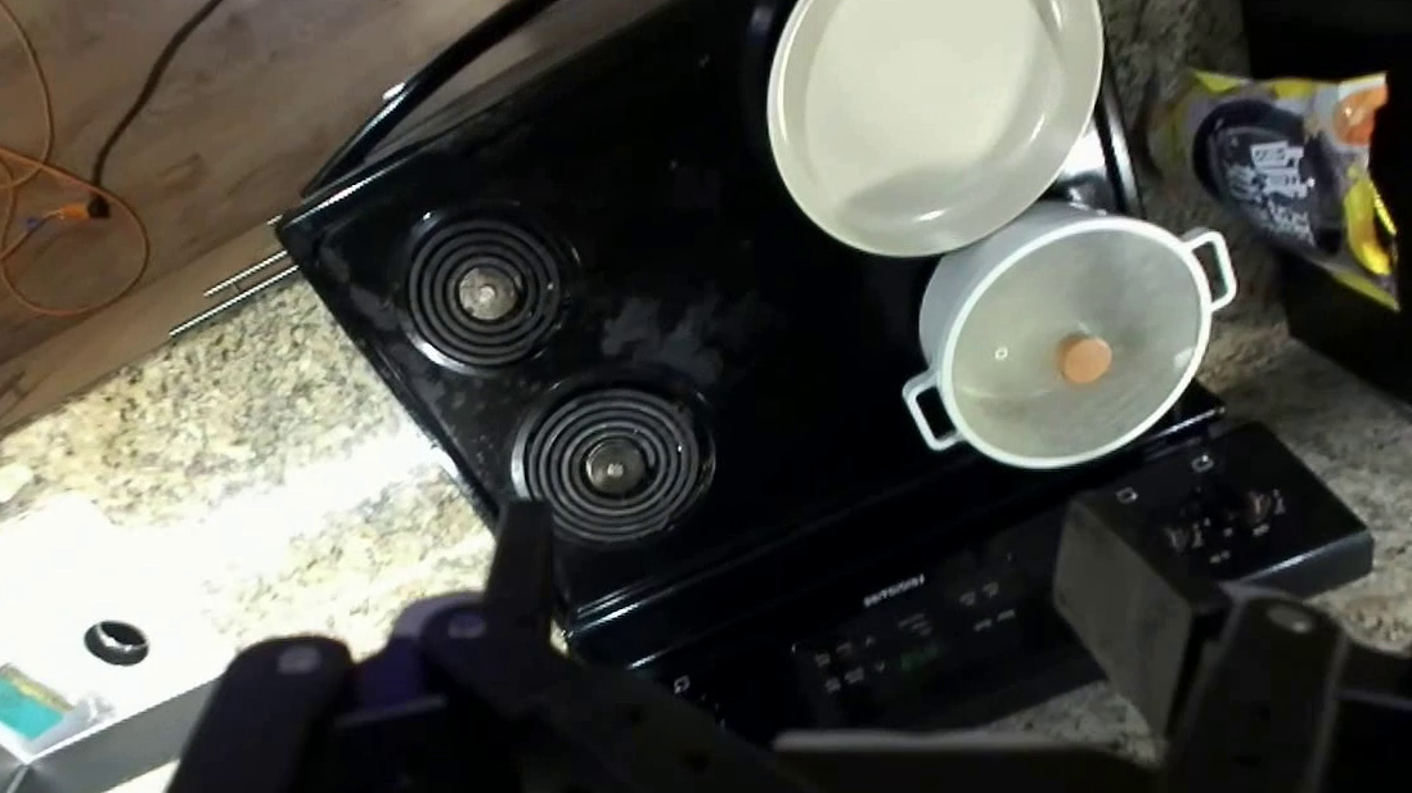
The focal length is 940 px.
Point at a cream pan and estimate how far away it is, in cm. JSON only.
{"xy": [930, 95], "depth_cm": 89.2}
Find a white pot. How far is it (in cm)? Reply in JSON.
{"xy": [1075, 341], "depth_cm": 88.2}
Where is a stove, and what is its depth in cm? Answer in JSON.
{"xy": [697, 276], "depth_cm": 96.3}
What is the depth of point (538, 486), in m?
1.048
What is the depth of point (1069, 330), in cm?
89.0
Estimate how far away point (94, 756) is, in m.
1.248
